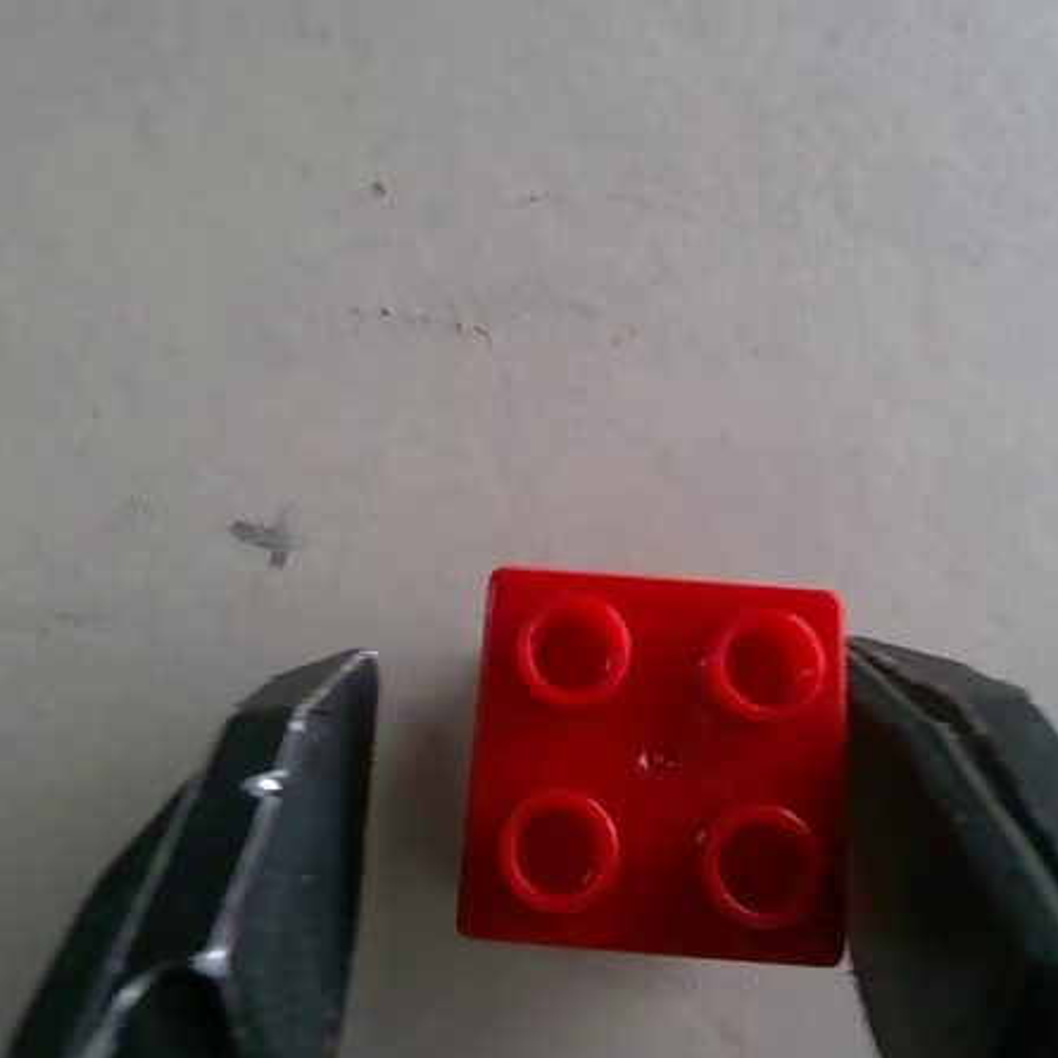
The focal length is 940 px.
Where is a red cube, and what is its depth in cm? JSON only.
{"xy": [659, 750], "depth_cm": 8.6}
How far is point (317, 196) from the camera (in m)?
0.135
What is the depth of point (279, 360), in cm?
12.8
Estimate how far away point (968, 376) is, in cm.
12.8
